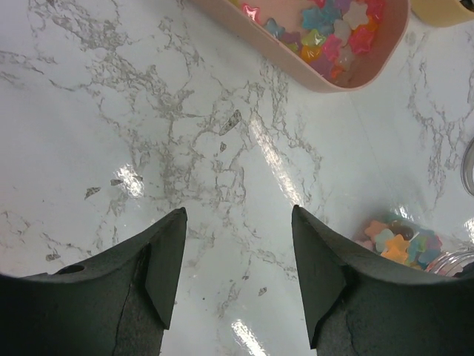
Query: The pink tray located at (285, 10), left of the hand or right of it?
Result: right
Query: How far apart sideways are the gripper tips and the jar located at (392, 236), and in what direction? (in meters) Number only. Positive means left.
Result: -0.146
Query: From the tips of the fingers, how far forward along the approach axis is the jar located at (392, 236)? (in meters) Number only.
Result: 0.051
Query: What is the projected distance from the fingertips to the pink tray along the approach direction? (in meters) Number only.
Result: 0.175
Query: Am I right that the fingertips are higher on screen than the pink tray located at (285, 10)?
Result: no
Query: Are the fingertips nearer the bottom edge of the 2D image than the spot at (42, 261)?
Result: no
